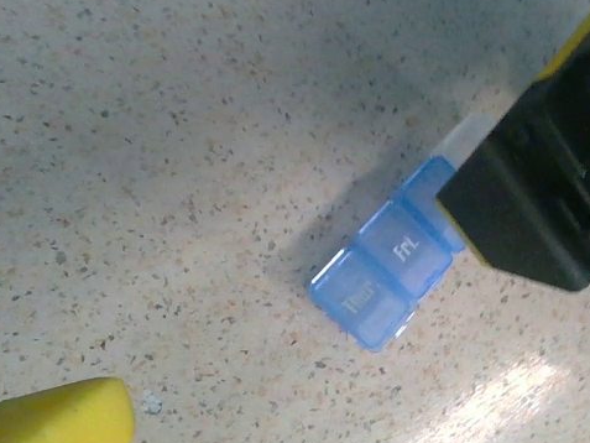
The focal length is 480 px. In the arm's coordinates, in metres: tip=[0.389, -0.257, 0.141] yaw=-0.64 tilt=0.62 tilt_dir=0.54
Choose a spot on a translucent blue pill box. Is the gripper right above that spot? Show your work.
Translucent blue pill box: at (370, 287)
Spot straight below the gripper: (294, 332)
Gap right in the picture ≈ 0.029 m
Gap up in the picture ≈ 0.021 m
Picture right, in the arm's axes = (cos(yaw), sin(yaw)) = (cos(-0.64), sin(-0.64)) = (0.802, -0.597)
Picture up, in the arm's axes = (-sin(yaw), cos(yaw)) = (0.597, 0.802)
Move = gap right × picture right + gap up × picture up = 0.029 × (0.802, -0.597) + 0.021 × (0.597, 0.802) = (0.036, 0.000) m
New position = tip + move = (0.389, -0.257) + (0.036, 0.000) = (0.425, -0.257) m
Length of the move = √(0.036² + 0.000²) = 0.036 m
Lined up (within 0.02 m)? 0.036 ≥ 0.02, so no
